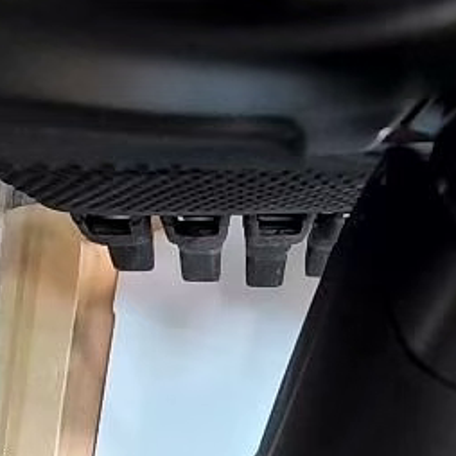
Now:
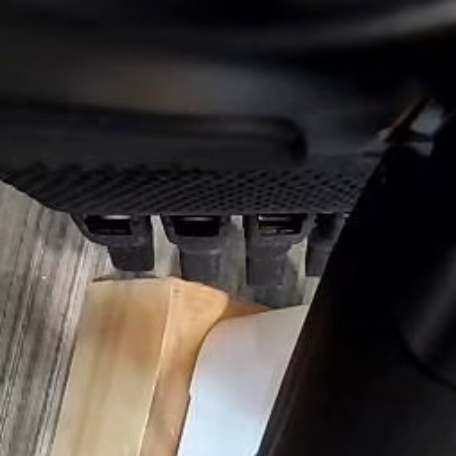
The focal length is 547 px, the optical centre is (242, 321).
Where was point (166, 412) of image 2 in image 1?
[91, 330]
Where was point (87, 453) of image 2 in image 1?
[21, 380]
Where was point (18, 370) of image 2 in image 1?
out of view
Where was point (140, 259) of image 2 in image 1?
on the gripper
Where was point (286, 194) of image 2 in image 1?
on the gripper
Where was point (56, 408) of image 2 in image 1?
out of view
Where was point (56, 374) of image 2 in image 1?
out of view
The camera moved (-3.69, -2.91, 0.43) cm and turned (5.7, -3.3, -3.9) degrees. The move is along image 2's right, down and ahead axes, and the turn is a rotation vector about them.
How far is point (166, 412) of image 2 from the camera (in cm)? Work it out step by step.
Same point in image 1: (91, 330)
Lens distortion: small
Without the rotation = (91, 330) rotated by (-5.7, 3.3, 3.9) degrees = (122, 375)
Shift in x = 122 - 166 = -44 px
Pixels from centre = 122 - 242 = -120 px
Depth = (focal length · move right - pixels from centre · move ahead) / shift = (547 · (-3.69) - (-120) · 0.43) / (-44) = (-2018.43 - (-51.6)) / (-44) = -1966.83 / (-44) = 44.7 cm
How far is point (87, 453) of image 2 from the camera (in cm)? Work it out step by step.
Same point in image 1: (21, 380)
Lens distortion: small
Without the rotation = (21, 380) rotated by (-5.7, 3.3, 3.9) degrees = (49, 420)
Shift in x = 49 - 87 = -38 px
Pixels from centre = 49 - 242 = -193 px
Depth = (focal length · move right - pixels from centre · move ahead) / shift = (547 · (-3.69) - (-193) · 0.43) / (-38) = (-2018.43 - (-82.99)) / (-38) = -1935.44 / (-38) = 50.9 cm
